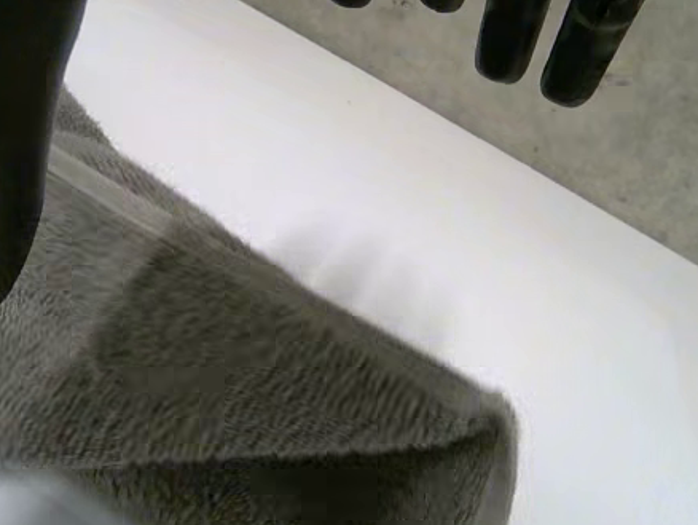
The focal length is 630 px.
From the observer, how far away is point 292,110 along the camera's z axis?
475 mm

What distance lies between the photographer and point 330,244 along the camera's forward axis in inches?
14.20

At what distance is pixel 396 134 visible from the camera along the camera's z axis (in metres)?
0.53

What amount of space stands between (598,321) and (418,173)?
167 mm

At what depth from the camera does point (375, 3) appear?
0.61 meters

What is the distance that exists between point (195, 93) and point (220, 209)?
132 millimetres

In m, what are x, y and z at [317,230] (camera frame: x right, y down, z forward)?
(-0.018, -0.019, 0.365)

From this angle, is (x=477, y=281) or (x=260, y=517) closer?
(x=260, y=517)

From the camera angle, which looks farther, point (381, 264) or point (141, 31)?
point (141, 31)

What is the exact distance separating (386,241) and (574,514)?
18.1cm

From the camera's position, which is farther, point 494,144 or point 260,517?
point 494,144

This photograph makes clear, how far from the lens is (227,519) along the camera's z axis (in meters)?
0.18

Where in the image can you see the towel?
(343, 449)

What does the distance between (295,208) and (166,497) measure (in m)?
0.22

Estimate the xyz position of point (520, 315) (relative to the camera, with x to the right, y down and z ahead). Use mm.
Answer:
(104, 32, 387)

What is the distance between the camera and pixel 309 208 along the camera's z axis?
0.38 metres

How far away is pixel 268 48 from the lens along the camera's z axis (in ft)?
1.84

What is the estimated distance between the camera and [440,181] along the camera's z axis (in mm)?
495
